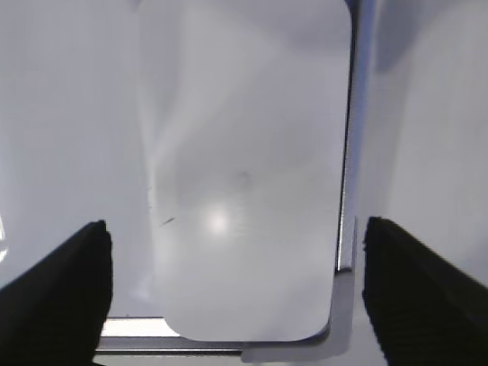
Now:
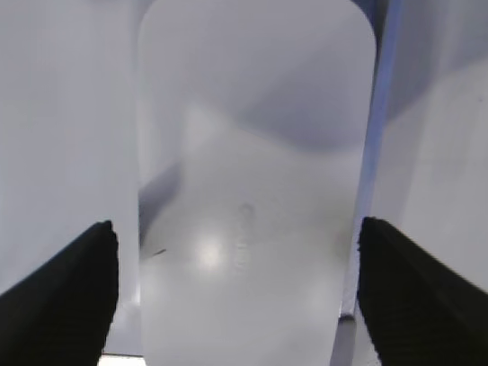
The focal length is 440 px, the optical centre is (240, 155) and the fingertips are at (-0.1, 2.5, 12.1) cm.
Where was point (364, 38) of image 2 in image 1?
[340, 15]
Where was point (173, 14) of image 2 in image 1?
[165, 6]
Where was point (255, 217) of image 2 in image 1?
[251, 183]
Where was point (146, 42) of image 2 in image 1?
[140, 33]
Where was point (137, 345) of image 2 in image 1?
[157, 307]
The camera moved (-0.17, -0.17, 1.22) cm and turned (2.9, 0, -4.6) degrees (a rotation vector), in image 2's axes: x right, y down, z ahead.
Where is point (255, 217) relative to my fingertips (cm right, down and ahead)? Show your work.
Match in image 1: (251, 183)
Lens distortion: small, but there's too little parallax to triangulate reliably
Depth ≈ 12.7 cm
Right of the camera = (x - centre x) · depth / focal length = (255 - 240) · 12.7 / 440 = 0.4 cm
Down from the camera = (y - centre y) · depth / focal length = (217 - 155) · 12.7 / 440 = 1.8 cm
From the fingertips = (right, down, depth) - fingertips = (0.4, 1.8, 12.7) - (-0.1, 2.5, 12.1) = (0.5, -0.7, 0.6) cm
Between the fingers? maybe
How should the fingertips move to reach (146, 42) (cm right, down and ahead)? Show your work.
Match in image 1: (140, 33)
Lens distortion: small
Without the rotation = (140, 33) rotated by (-2.9, 0, 4.6) degrees = (150, 49)
Parallax in y = 49 - 42 = 7 px, too small to triangulate
Depth ≈ 12.0 cm
Right of the camera = (x - centre x) · depth / focal length = (146 - 240) · 12.0 / 440 = -2.6 cm
Down from the camera = (y - centre y) · depth / focal length = (42 - 155) · 12.0 / 440 = -3.1 cm
From the fingertips = (right, down, depth) - fingertips = (-2.6, -3.1, 12.0) - (-0.1, 2.5, 12.1) = (-2.5, -5.6, -0.1) cm
Between the fingers? no
